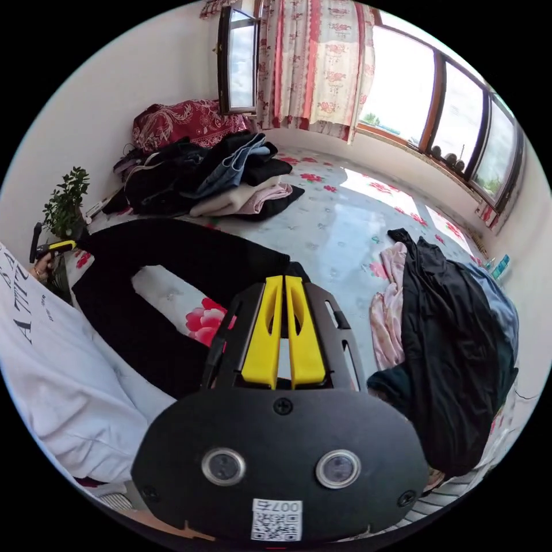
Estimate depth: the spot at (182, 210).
611 millimeters

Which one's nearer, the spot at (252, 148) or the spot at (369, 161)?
the spot at (252, 148)

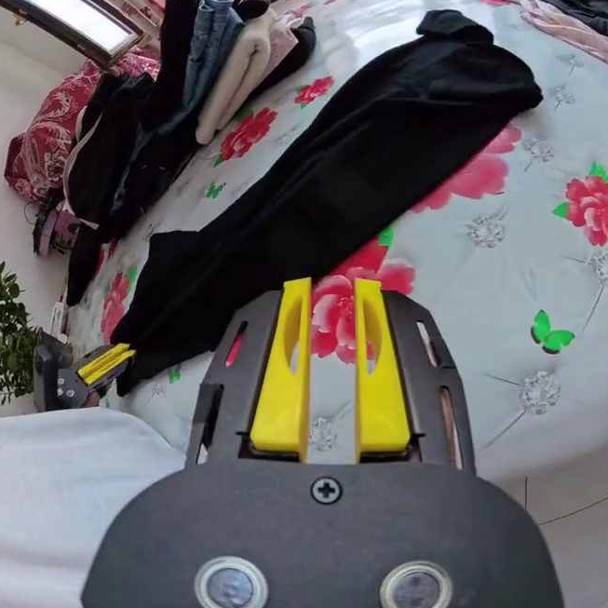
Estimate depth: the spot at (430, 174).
230 millimeters

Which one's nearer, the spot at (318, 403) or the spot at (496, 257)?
the spot at (496, 257)

